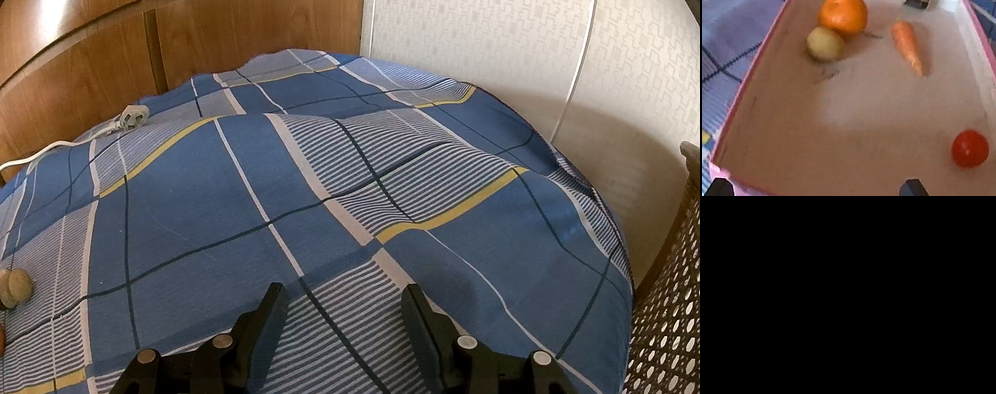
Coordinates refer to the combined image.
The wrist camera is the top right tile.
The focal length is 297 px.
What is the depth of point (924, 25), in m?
0.297
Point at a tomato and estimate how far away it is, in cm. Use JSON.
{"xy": [970, 148], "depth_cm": 17.0}
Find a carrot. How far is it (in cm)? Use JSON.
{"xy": [907, 47], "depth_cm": 24.1}
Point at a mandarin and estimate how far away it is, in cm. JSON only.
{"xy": [843, 12], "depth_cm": 22.7}
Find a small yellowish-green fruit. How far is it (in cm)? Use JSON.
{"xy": [826, 44], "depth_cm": 21.2}
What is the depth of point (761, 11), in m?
0.254
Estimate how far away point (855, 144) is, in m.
0.181
